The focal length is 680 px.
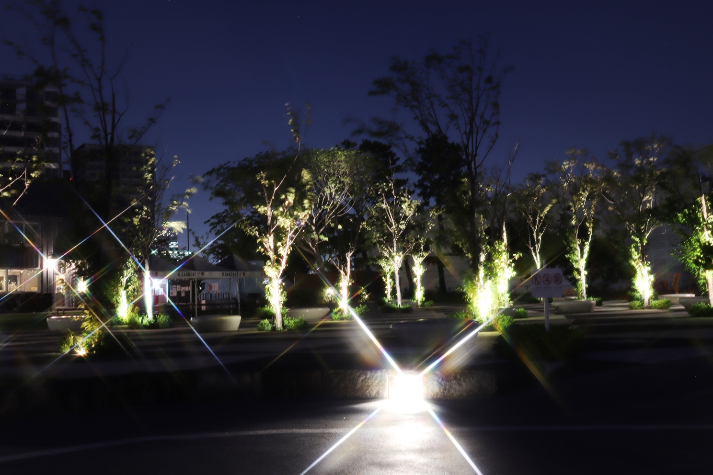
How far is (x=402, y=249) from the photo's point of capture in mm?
42969

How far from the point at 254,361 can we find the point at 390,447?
6474 mm

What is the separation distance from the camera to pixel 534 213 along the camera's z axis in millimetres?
39875

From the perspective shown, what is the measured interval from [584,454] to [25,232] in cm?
4257

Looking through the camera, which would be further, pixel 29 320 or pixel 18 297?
pixel 18 297

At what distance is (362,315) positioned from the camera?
34.2 metres

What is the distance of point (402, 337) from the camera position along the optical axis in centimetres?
1460

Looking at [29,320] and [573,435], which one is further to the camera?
[29,320]

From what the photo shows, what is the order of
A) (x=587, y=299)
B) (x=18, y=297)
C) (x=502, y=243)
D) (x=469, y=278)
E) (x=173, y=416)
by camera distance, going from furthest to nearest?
(x=18, y=297)
(x=587, y=299)
(x=502, y=243)
(x=469, y=278)
(x=173, y=416)

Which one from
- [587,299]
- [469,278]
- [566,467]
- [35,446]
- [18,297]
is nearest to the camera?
[566,467]

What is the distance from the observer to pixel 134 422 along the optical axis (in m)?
7.97

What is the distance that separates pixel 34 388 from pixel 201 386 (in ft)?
7.19

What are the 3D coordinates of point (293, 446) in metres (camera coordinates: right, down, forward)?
(-0.60, 2.01, 6.50)

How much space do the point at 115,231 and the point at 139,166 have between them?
6805mm

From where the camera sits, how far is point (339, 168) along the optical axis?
33.5 metres

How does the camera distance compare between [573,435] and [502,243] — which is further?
[502,243]

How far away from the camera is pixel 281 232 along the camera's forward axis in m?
26.2

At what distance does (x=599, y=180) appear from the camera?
114 ft

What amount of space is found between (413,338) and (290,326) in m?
10.6

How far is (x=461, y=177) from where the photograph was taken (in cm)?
2375

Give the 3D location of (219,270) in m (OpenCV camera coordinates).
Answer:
(-6.57, 1.57, 32.41)

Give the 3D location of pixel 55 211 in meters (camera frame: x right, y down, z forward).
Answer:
(-19.73, -1.68, 44.47)

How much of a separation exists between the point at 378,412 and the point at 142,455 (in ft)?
10.5
